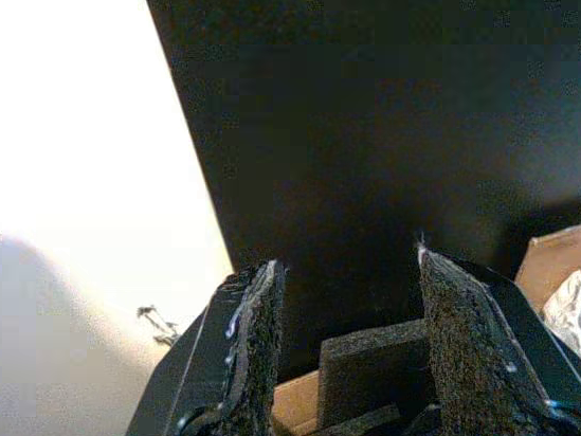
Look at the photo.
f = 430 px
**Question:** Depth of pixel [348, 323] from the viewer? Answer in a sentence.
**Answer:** The camera is 44.5cm from pixel [348, 323].

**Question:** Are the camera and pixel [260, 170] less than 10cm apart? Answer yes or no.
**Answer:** No.

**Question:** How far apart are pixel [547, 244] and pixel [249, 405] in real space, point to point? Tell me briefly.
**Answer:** approx 43.1cm

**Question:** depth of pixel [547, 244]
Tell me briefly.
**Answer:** 41.4cm or so.

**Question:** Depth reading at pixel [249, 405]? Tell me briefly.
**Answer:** 7.2cm or so.

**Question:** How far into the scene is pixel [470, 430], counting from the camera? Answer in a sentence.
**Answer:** The depth is 7.6cm.

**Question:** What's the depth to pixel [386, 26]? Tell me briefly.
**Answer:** About 25.3cm.

